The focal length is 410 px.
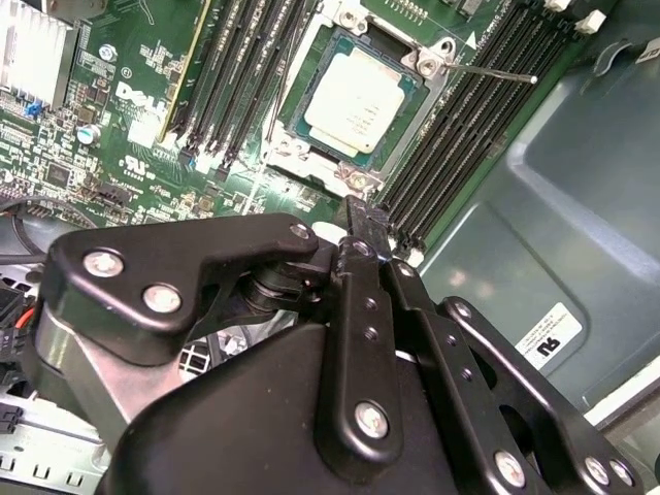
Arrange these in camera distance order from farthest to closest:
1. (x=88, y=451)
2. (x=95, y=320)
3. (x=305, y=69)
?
(x=88, y=451), (x=305, y=69), (x=95, y=320)

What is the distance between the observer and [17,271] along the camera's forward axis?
0.899ft

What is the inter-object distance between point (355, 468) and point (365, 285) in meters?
0.050

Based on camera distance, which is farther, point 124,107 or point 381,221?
point 124,107

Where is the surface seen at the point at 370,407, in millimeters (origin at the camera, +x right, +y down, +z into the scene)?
(7, 26, 66)

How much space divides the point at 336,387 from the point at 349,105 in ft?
0.568

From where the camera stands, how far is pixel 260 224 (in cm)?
10.7

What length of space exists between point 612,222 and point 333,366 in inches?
5.66

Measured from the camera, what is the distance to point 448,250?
0.254m

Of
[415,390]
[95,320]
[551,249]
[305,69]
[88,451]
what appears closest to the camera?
[95,320]

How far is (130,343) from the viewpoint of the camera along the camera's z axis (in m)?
0.065

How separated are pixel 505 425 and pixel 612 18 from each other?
0.723 ft

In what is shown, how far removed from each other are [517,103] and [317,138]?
0.110 m

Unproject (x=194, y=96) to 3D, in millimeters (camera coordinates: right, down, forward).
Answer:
(-69, -77, 209)

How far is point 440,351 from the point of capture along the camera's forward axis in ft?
0.295

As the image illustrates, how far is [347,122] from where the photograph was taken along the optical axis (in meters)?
0.215

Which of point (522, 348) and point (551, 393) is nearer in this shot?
point (551, 393)

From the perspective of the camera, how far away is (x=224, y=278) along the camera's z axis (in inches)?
3.70

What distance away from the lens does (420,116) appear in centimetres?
22.2

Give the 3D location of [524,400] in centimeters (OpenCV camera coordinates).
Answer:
(4.8, 3.8, 9.9)

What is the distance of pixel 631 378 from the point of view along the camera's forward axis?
11.9cm

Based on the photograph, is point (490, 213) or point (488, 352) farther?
point (490, 213)

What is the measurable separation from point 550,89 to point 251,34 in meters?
0.160
